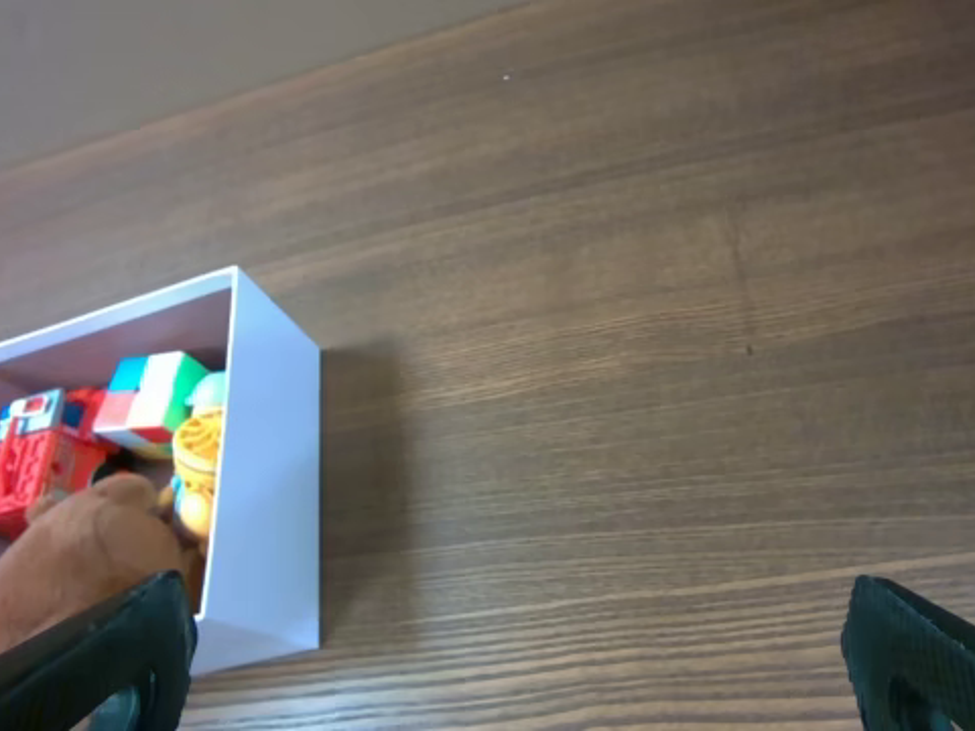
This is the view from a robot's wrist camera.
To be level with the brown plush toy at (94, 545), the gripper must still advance 0.172 m.
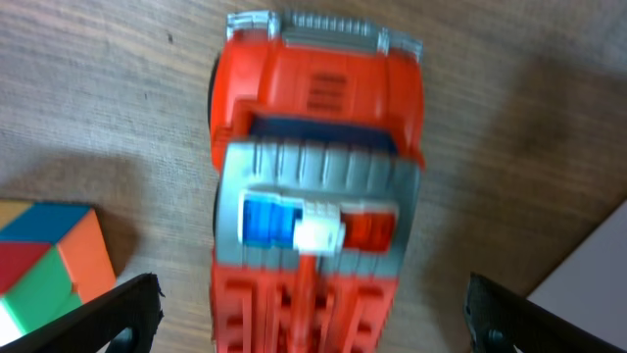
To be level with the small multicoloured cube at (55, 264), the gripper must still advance 0.021 m.
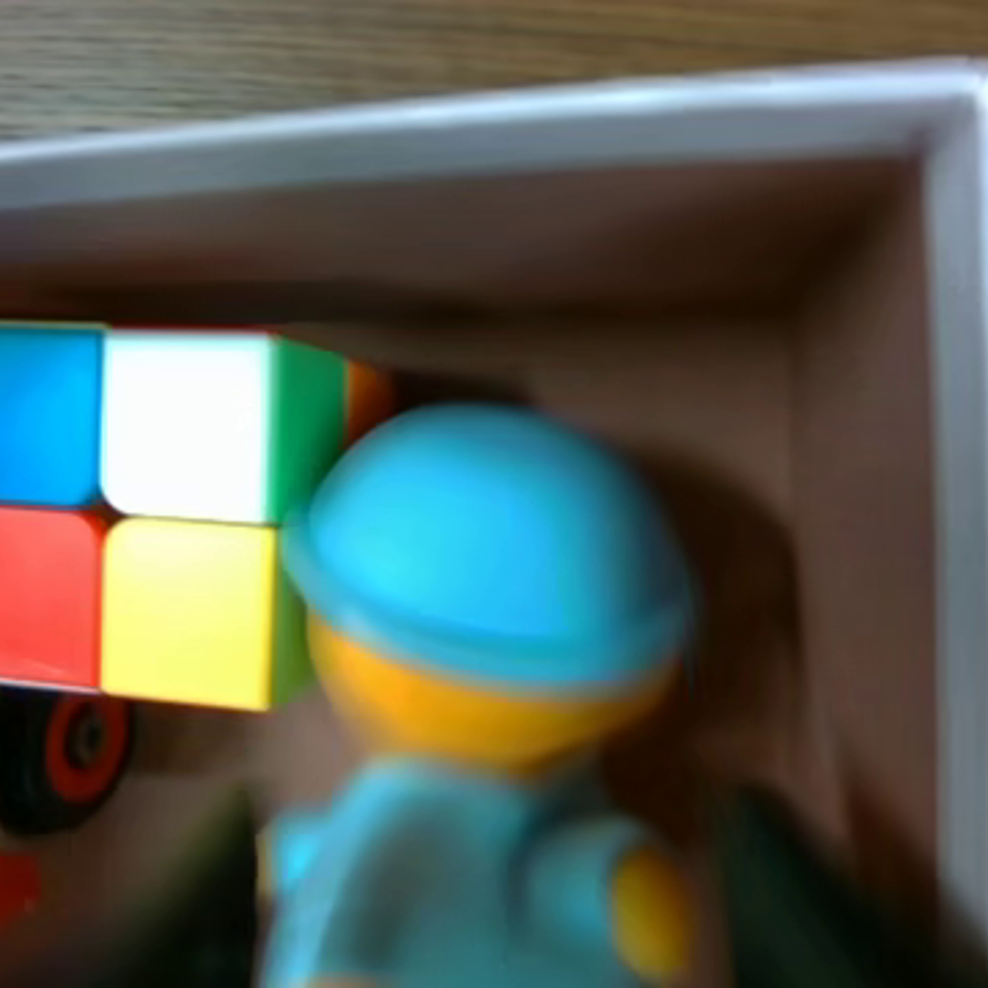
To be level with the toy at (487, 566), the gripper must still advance 0.017 m.
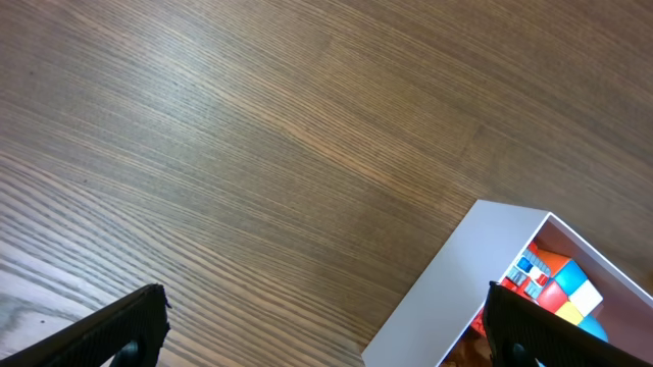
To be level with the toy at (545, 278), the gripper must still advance 0.131 m.
